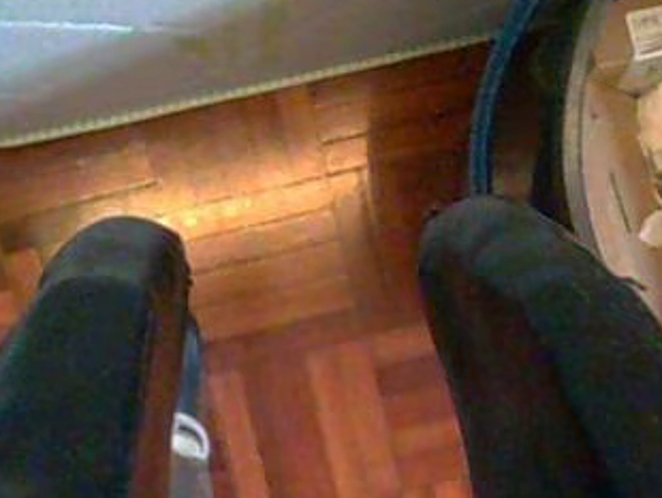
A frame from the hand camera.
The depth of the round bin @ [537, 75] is 41.7 centimeters.
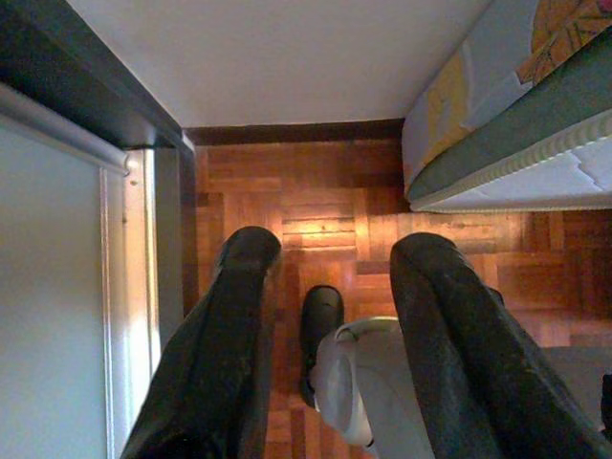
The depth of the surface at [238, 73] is 42.0 centimeters.
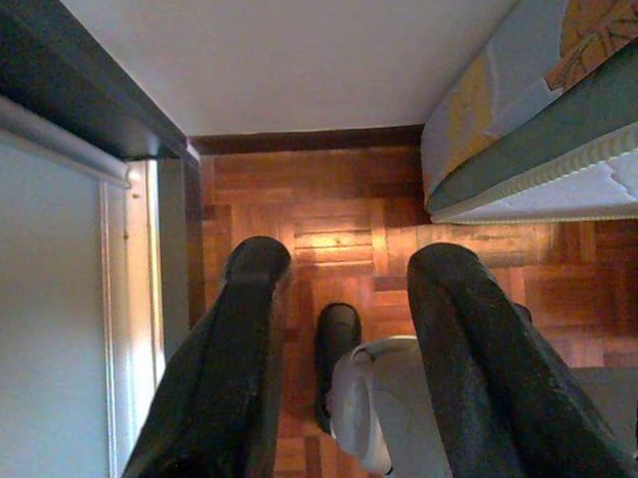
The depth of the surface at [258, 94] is 46.7 centimeters.
